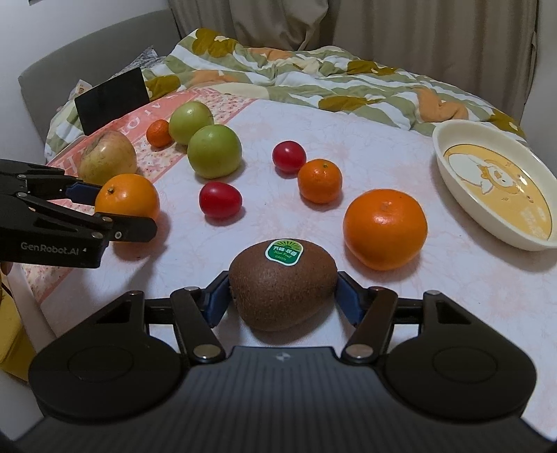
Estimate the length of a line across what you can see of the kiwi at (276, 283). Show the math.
Physical span ≈ 5.3 cm
Edges: (234, 299), (335, 263)
Span in pixels = √((335 − 234)² + (299 − 263)²) = 107 px
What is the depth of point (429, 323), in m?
0.065
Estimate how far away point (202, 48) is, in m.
0.975
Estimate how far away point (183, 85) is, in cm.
90.0
